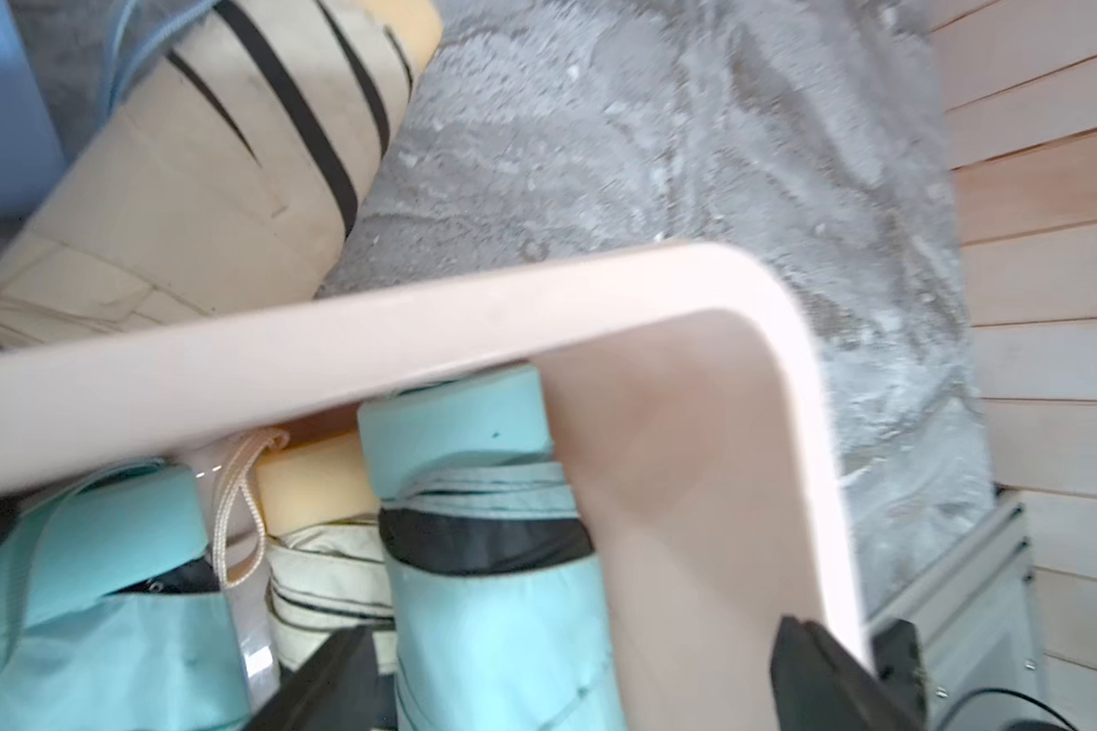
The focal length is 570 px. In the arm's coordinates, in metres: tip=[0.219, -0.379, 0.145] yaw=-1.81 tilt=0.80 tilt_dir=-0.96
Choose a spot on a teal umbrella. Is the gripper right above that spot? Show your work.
Teal umbrella: at (493, 684)
Going straight down, the gripper lands at: (465, 572)
Offset right in the image ≈ 0.007 m
Offset up in the image ≈ -0.024 m
Image right, in the arm's axes = (cos(yaw), sin(yaw)) = (cos(-1.81), sin(-1.81)) = (-0.237, -0.972)
Image up, in the arm's axes = (-sin(yaw), cos(yaw)) = (0.972, -0.237)
Move = offset right × image right + offset up × image up = 0.007 × (-0.237, -0.972) + (-0.024) × (0.972, -0.237) = (-0.025, -0.001) m
Goal = tip + move = (0.219, -0.379) + (-0.025, -0.001) = (0.194, -0.380) m
Length of the move = √((-0.025)² + (-0.001)²) = 0.025 m
Lined up (within 0.02 m)? 0.025 ≥ 0.02, so no
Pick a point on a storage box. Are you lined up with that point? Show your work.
Storage box: at (392, 332)
Going straight down, the gripper lands at: (465, 572)
Offset right in the image ≈ -0.035 m
Offset up in the image ≈ 0.047 m
Image right, in the arm's axes = (cos(yaw), sin(yaw)) = (cos(-1.81), sin(-1.81)) = (-0.237, -0.972)
Image up, in the arm's axes = (-sin(yaw), cos(yaw)) = (0.972, -0.237)
Move = offset right × image right + offset up × image up = -0.035 × (-0.237, -0.972) + 0.047 × (0.972, -0.237) = (0.054, 0.023) m
Goal = tip + move = (0.219, -0.379) + (0.054, 0.023) = (0.273, -0.356) m
Length of the move = √(0.054² + 0.023²) = 0.059 m
Lined up (within 0.02 m)? 0.059 ≥ 0.02, so no
